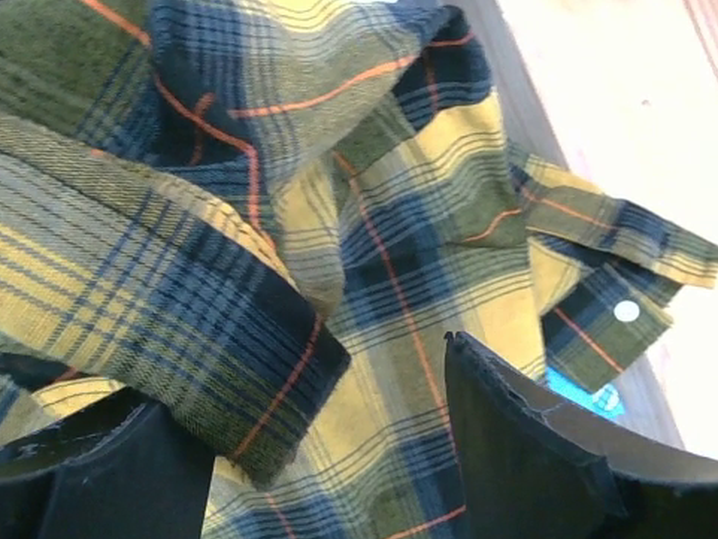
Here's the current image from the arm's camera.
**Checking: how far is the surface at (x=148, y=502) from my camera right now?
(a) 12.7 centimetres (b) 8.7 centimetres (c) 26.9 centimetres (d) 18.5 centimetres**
b

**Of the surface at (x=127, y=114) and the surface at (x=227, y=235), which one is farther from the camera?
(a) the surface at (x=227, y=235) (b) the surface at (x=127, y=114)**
b

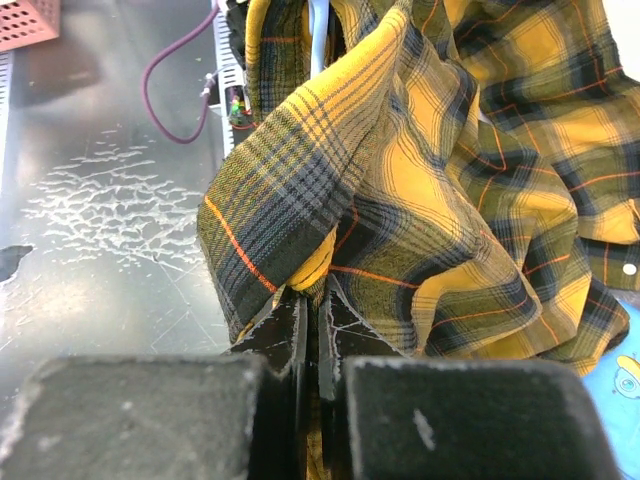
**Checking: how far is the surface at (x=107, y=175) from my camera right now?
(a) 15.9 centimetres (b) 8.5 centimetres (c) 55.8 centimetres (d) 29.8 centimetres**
c

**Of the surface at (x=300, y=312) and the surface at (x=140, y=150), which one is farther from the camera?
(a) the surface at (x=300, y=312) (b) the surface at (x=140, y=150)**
b

